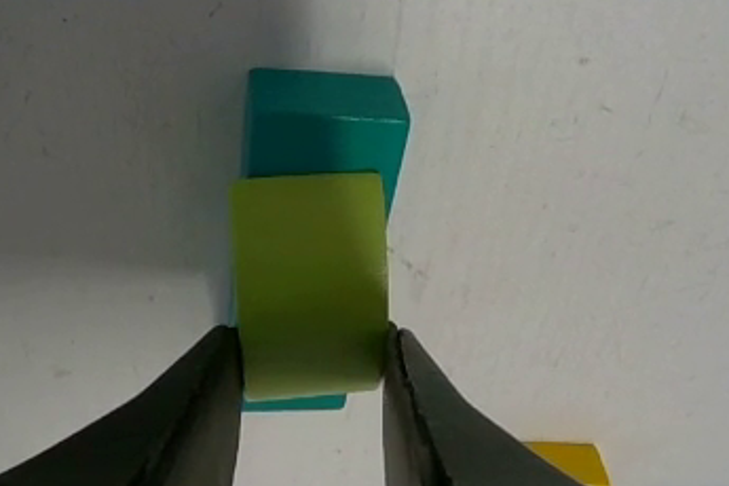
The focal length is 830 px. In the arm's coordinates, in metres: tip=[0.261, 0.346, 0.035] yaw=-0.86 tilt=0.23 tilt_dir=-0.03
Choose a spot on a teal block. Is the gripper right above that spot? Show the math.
Teal block: at (330, 123)
Going straight down, the gripper lands at: (312, 343)
Error right in the picture ≈ 0.004 m
Error up in the picture ≈ 0.041 m
Picture right, in the arm's axes = (cos(yaw), sin(yaw)) = (cos(-0.86), sin(-0.86)) = (0.652, -0.758)
Picture up, in the arm's axes = (-sin(yaw), cos(yaw)) = (0.758, 0.652)
Move = error right × picture right + error up × picture up = 0.004 × (0.652, -0.758) + 0.041 × (0.758, 0.652) = (0.034, 0.024) m
New position = tip + move = (0.261, 0.346) + (0.034, 0.024) = (0.295, 0.370) m
Length of the move = √(0.034² + 0.024²) = 0.042 m
Lined up (within 0.02 m)? 0.042 ≥ 0.02, so no
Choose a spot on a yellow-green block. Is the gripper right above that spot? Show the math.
Yellow-green block: at (305, 271)
Going straight down, the gripper lands at: (312, 343)
Error right in the picture ≈ -0.002 m
Error up in the picture ≈ 0.021 m
Picture right, in the arm's axes = (cos(yaw), sin(yaw)) = (cos(-0.86), sin(-0.86)) = (0.652, -0.758)
Picture up, in the arm's axes = (-sin(yaw), cos(yaw)) = (0.758, 0.652)
Move = error right × picture right + error up × picture up = -0.002 × (0.652, -0.758) + 0.021 × (0.758, 0.652) = (0.015, 0.015) m
New position = tip + move = (0.261, 0.346) + (0.015, 0.015) = (0.276, 0.361) m
Length of the move = √(0.015² + 0.015²) = 0.021 m
Lined up (within 0.02 m)? 0.021 ≥ 0.02, so no
